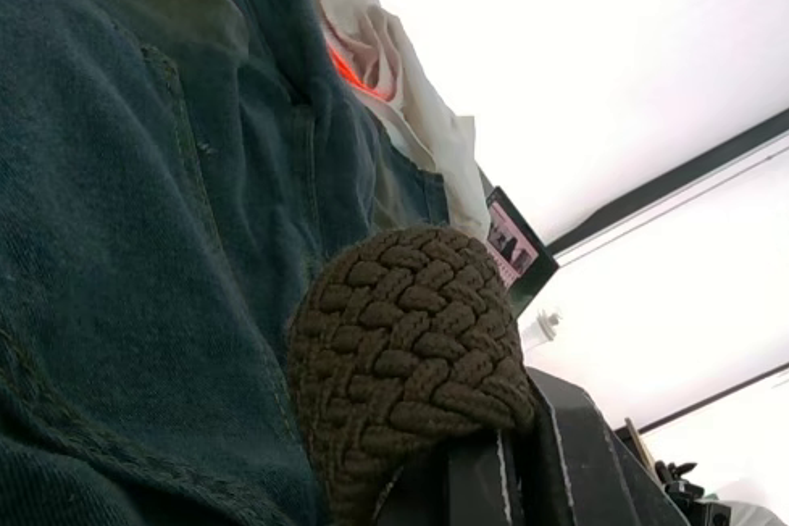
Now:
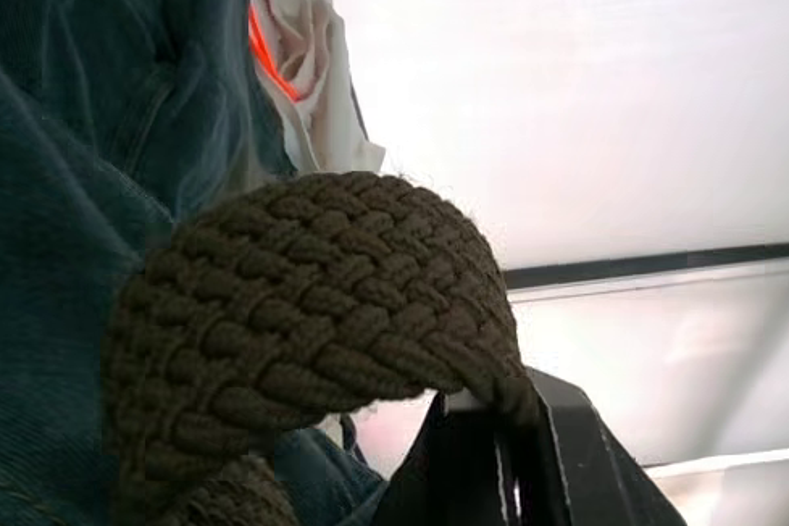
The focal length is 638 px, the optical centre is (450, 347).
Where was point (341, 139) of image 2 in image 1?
[435, 119]
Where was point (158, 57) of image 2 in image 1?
[293, 102]
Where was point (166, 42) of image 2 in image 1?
[296, 87]
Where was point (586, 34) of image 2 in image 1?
out of view
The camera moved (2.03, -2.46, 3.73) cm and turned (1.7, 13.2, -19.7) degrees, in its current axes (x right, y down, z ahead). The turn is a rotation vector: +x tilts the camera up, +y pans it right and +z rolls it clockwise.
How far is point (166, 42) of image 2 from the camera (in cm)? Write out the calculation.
Match in image 1: (296, 87)
Lens distortion: small
With the camera's turn undone = (296, 87) rotated by (-1.7, -13.2, 19.7) degrees = (238, 27)
Shift in x = 238 - 166 = 72 px
Pixels from centre = 238 - 450 = -212 px
Depth = (focal length * move right - pixels from centre * move ahead) / shift = (638 * 2.03 - (-212) * 3.73) / 72 = (1295.14 - (-790.76)) / 72 = 2085.9 / 72 = 29.0 cm
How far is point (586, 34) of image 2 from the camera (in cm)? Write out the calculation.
Match in image 1: out of view, so can't triangulate
Depth by eye: about 86.4 cm
